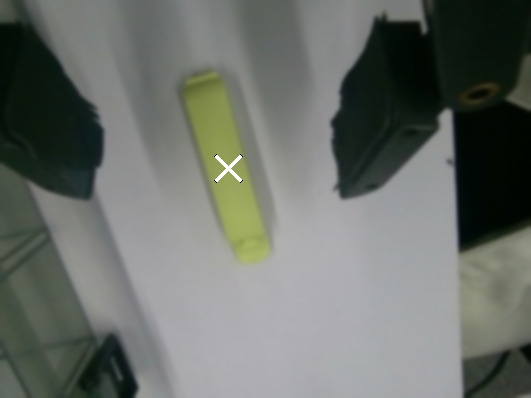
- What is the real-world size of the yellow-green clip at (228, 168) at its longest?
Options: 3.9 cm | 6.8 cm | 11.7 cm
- 6.8 cm
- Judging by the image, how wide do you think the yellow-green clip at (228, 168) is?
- 1.3 cm
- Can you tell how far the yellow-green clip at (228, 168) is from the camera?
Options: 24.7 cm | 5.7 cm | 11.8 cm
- 11.8 cm
